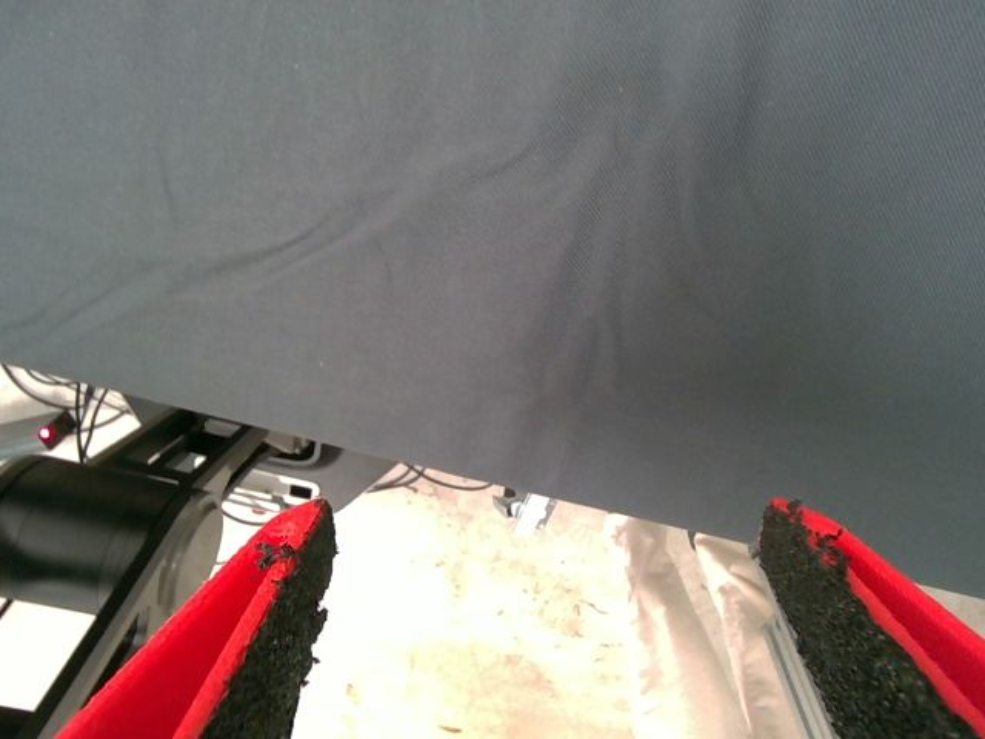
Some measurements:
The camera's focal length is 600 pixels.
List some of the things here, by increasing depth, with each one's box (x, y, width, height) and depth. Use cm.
1. dark gray cloth: [0, 0, 985, 593], 20.5 cm
2. black metal cylinder: [0, 457, 179, 156], 48.5 cm

